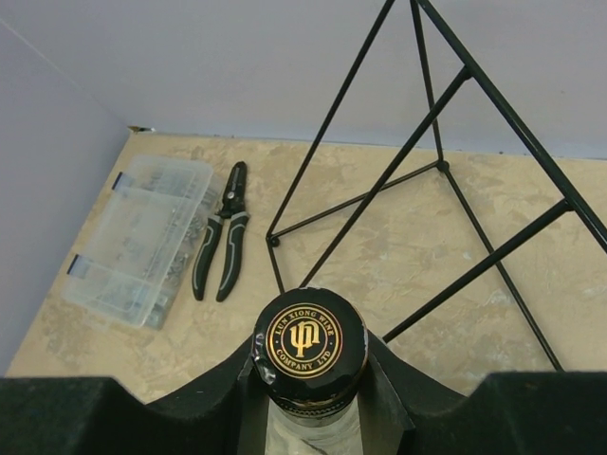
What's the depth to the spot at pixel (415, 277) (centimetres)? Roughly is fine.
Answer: It's roughly 38 cm from the lens.
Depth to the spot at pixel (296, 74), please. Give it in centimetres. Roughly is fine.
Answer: 41 cm or so.
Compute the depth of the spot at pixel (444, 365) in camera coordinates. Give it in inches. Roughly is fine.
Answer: Roughly 13 in from the viewpoint.
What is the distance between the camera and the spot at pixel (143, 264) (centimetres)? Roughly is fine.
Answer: The spot at pixel (143, 264) sits about 47 cm away.
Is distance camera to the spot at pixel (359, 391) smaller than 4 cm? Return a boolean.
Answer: False
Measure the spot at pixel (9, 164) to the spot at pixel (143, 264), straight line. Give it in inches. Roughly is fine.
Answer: My estimate is 10 in.
